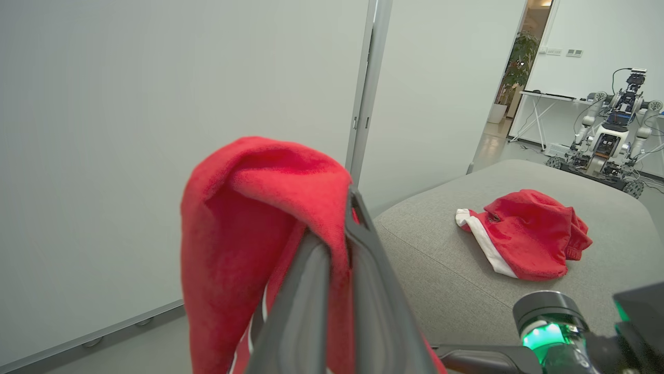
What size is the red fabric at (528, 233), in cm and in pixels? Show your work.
True size ≈ 12.7 cm
Edges: (500, 255), (565, 206)
Size in the image = √((565 − 500)² + (255 − 206)²) = 81 px
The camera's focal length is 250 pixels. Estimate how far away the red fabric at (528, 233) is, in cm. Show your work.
Distance = focal length × true size ÷ size in the image = 250 × 12.7 ÷ 81 = 39.2 cm
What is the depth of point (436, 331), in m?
0.42
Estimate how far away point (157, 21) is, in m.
0.37
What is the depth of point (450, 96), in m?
1.00
